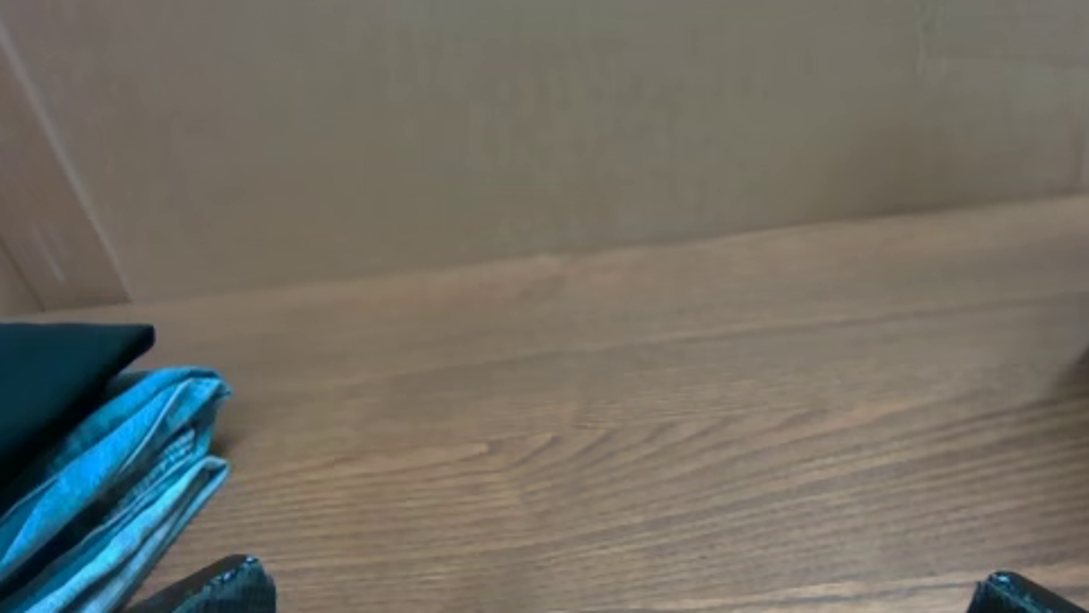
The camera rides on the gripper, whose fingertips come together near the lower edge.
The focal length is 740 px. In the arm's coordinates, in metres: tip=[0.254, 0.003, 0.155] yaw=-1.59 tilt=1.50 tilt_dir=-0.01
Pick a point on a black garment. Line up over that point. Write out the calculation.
Black garment: pixel (3, 381)
Going straight down, the gripper lands: below the picture
Gap right in the picture ≈ -0.287 m
Gap up in the picture ≈ 0.203 m
Picture right, in the arm's axes = (cos(yaw), sin(yaw)) = (cos(-1.59), sin(-1.59)) = (-0.019, -1.000)
Picture up, in the arm's axes = (-sin(yaw), cos(yaw)) = (1.000, -0.019)
Move = gap right * picture right + gap up * picture up = -0.287 * (-0.019, -1.000) + 0.203 * (1.000, -0.019) = (0.208, 0.283) m
New position = tip + move = (0.254, 0.003) + (0.208, 0.283) = (0.462, 0.286) m
Length of the move = sqrt(0.208^2 + 0.283^2) = 0.351 m
Already lined up (within 0.02 m)? 0.351 >= 0.02, so no
